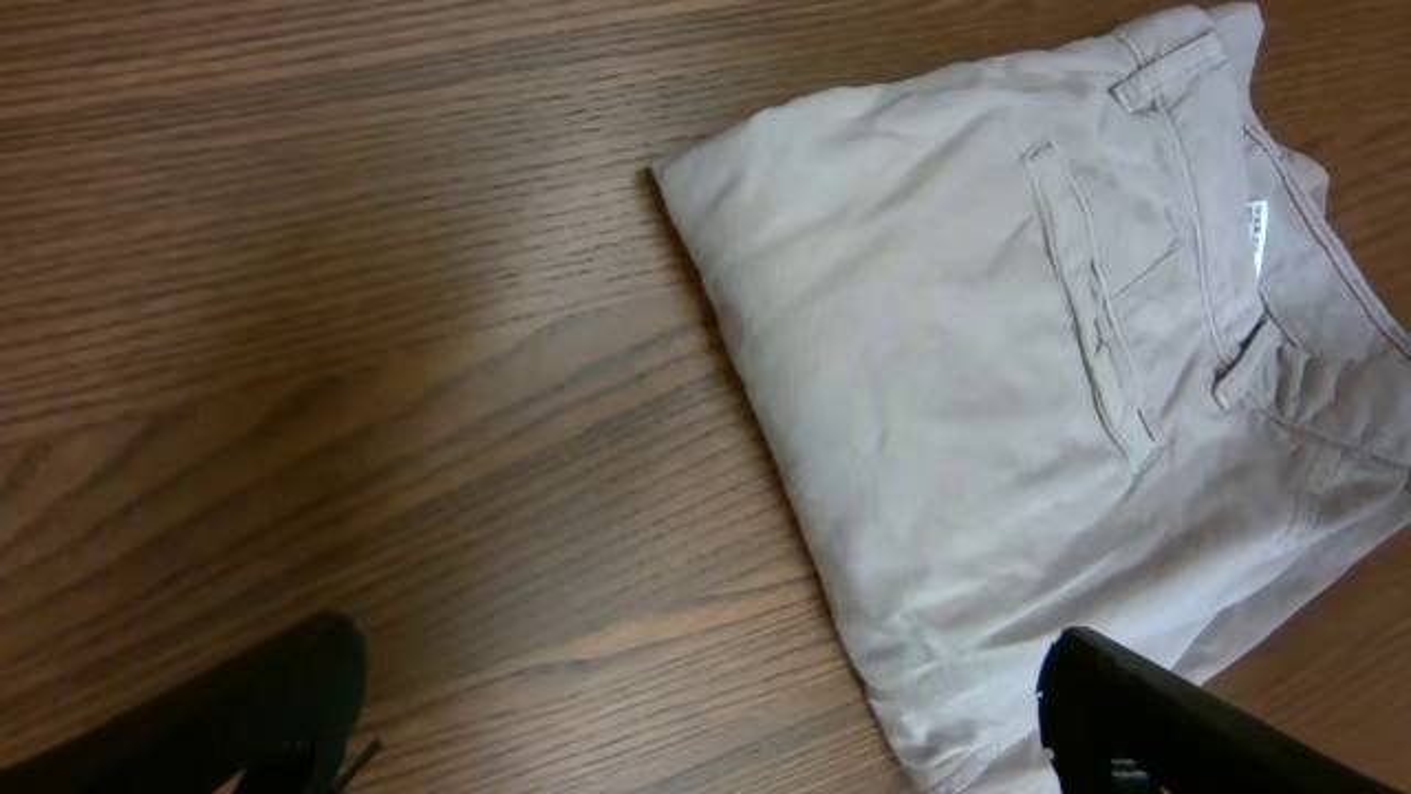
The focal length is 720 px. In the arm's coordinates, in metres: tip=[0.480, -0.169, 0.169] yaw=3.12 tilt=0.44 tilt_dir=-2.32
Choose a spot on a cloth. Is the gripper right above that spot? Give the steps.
Cloth: pixel (1081, 404)
Going straight down, the gripper lands at: (564, 429)
Offset right in the picture ≈ 0.232 m
Offset up in the picture ≈ 0.003 m
Picture right, in the arm's axes = (cos(yaw), sin(yaw)) = (cos(3.12), sin(3.12)) = (-1.000, 0.022)
Picture up, in the arm's axes = (-sin(yaw), cos(yaw)) = (-0.022, -1.000)
Move = offset right × picture right + offset up × picture up = 0.232 × (-1.000, 0.022) + 0.003 × (-0.022, -1.000) = (-0.232, 0.002) m
New position = tip + move = (0.480, -0.169) + (-0.232, 0.002) = (0.248, -0.167) m
Distance to move = √((-0.232)² + 0.002²) = 0.232 m
Lined up (within 0.02 m)? 0.232 ≥ 0.02, so no
